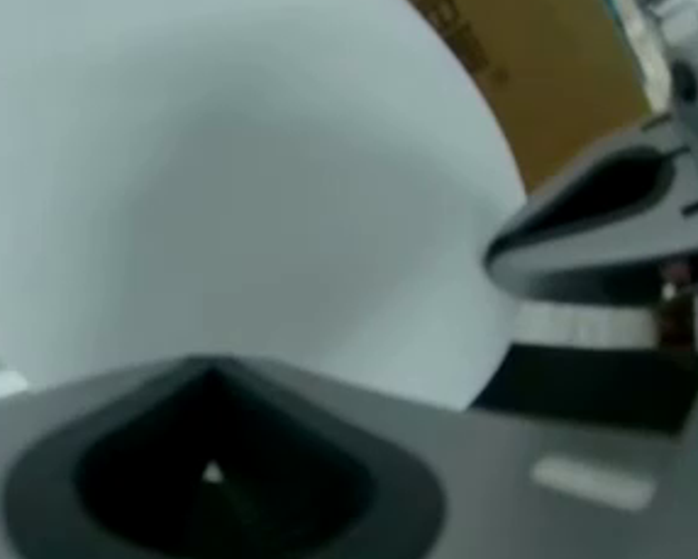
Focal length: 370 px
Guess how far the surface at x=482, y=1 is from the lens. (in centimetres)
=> 49.5 centimetres
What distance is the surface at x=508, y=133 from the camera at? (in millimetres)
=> 589 millimetres
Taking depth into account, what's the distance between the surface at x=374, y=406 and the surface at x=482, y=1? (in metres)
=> 0.641 metres
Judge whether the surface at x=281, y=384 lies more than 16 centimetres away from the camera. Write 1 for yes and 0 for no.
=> 0
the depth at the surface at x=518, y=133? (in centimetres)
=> 57.8 centimetres
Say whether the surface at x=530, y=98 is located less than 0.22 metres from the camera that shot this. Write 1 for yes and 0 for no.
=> 0
